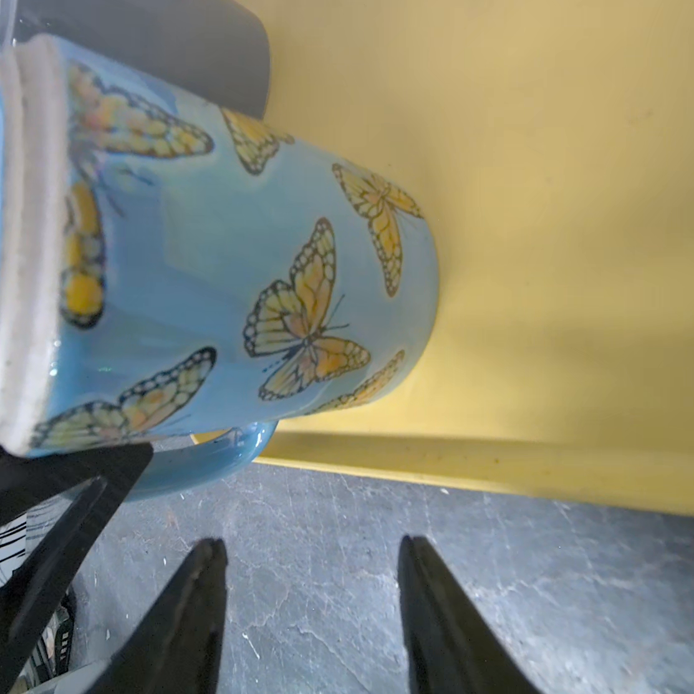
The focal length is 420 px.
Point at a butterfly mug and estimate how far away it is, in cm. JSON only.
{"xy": [201, 273], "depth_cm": 7.8}
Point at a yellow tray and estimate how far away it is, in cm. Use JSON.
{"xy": [646, 123], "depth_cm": 9.7}
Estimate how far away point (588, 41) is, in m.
0.106
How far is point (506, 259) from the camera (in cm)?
12.1
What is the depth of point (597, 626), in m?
0.106
